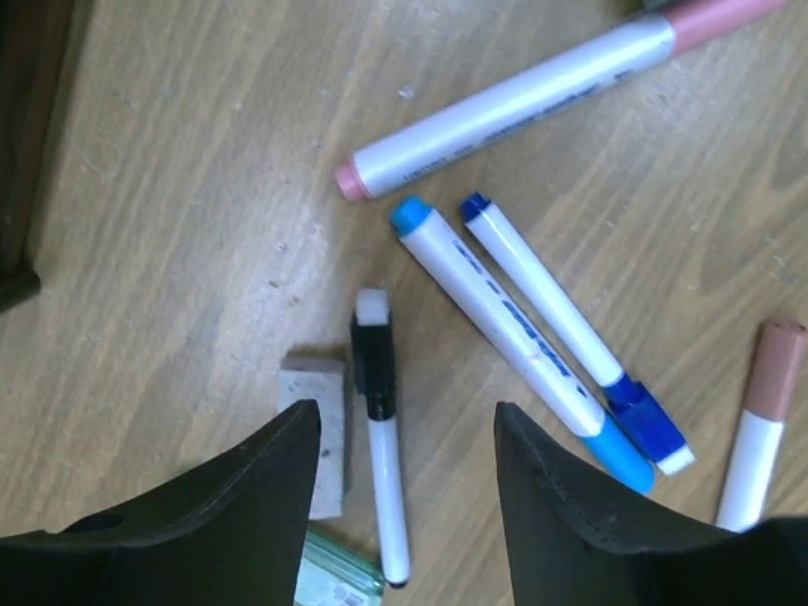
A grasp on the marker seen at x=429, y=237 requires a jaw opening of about 0.012 m.
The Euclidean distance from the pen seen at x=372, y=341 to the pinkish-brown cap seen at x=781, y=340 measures 0.124 m.
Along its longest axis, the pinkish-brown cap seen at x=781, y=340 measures 0.031 m.
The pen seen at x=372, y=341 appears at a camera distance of 0.170 m.
